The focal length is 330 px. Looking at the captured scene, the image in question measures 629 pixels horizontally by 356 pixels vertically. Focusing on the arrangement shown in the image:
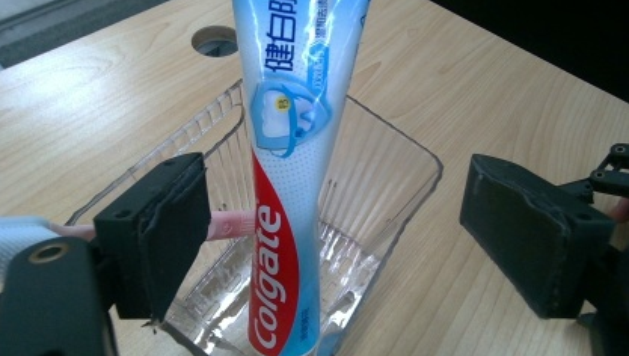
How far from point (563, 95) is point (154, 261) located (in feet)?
1.36

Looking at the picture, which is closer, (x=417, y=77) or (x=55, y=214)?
(x=55, y=214)

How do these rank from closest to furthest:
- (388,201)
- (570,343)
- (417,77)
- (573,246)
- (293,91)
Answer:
(573,246), (293,91), (388,201), (570,343), (417,77)

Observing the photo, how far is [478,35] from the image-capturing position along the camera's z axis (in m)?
0.38

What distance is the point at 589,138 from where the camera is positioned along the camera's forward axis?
1.019 feet

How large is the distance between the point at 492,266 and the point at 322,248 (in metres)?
0.12

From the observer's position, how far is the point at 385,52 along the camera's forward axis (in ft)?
1.12

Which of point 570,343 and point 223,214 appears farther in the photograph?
point 570,343

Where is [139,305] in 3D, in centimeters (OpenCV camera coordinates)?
(-3.8, 2.7, 7.0)

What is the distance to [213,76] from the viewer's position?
29.4 centimetres

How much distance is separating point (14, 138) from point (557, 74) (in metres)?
0.51

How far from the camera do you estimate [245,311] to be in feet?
0.64

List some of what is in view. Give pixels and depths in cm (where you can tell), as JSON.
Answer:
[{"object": "toothpaste tube", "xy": [297, 169], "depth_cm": 12.5}, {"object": "clear plastic box", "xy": [417, 166]}]

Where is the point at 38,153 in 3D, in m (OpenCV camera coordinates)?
(-0.200, -0.018, 0.234)

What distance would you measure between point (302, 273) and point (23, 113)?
0.26 meters

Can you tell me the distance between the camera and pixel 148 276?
6.9cm

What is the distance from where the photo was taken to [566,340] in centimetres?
21.0

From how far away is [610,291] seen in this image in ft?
0.21
